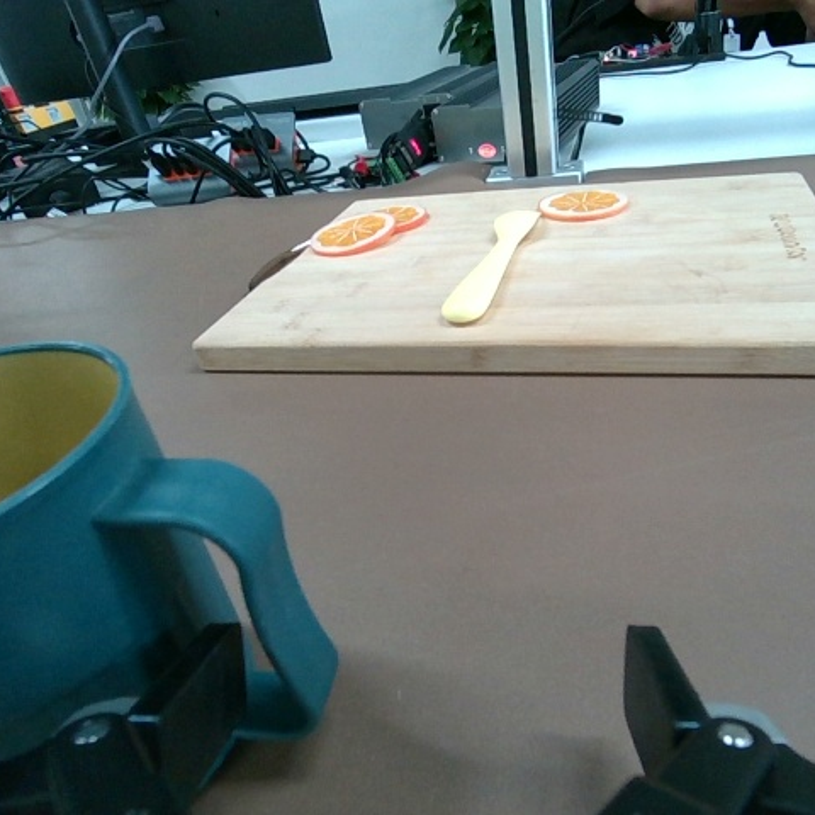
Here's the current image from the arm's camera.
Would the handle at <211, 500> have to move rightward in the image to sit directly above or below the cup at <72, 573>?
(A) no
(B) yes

(A) no

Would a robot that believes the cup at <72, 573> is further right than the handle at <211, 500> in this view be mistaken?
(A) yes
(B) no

(A) yes

